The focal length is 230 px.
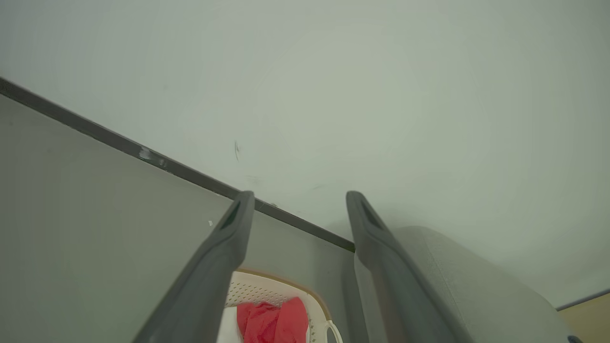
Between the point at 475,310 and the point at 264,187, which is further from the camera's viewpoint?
the point at 264,187

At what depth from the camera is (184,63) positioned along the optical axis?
19.03 inches

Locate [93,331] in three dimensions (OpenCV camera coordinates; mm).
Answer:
(-343, 268, 350)

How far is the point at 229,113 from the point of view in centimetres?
55.7

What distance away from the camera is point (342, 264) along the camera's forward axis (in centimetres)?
83.0

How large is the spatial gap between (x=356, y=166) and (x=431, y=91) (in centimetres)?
25.9

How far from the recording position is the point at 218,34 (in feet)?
1.476

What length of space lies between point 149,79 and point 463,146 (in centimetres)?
78.8

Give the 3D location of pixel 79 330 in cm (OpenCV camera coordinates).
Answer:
(-35.7, 26.1, 34.0)

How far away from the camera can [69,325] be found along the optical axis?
0.335 m

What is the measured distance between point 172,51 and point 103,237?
0.400m

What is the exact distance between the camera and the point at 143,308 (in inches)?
16.26

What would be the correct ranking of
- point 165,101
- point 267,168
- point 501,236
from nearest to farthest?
point 165,101 < point 267,168 < point 501,236

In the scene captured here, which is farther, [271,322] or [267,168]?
[267,168]

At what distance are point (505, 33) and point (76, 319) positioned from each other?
36.25 inches

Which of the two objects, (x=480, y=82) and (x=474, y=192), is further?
(x=474, y=192)

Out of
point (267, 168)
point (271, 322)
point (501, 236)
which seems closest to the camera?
point (271, 322)

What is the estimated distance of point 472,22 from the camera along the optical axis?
428 millimetres

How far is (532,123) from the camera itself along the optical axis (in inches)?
22.15

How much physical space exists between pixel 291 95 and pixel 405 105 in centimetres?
26.9

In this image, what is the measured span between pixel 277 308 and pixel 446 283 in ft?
1.210

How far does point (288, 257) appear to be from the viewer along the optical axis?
2.305ft

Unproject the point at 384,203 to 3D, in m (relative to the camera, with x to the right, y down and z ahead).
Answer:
(0.256, 0.122, 0.752)
